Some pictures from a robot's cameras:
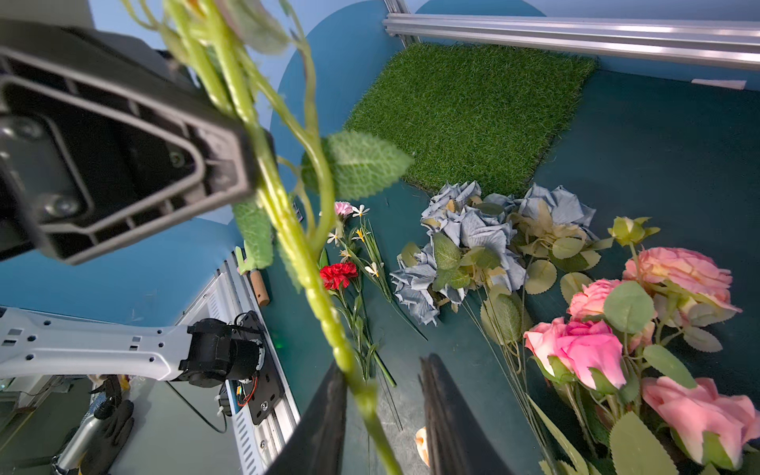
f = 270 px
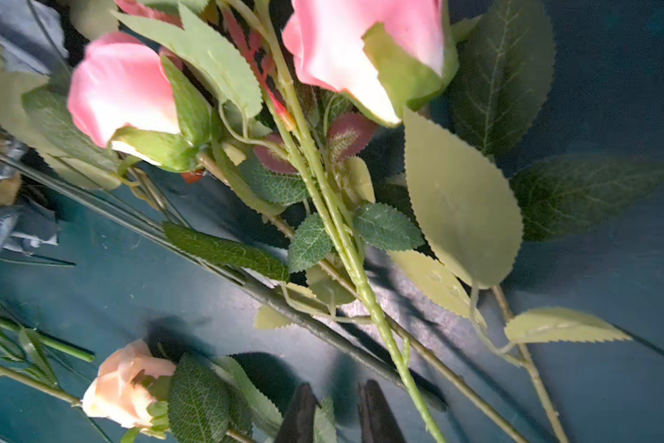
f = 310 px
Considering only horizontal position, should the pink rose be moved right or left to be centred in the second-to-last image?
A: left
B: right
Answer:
A
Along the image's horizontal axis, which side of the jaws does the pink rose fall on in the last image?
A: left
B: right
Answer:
A
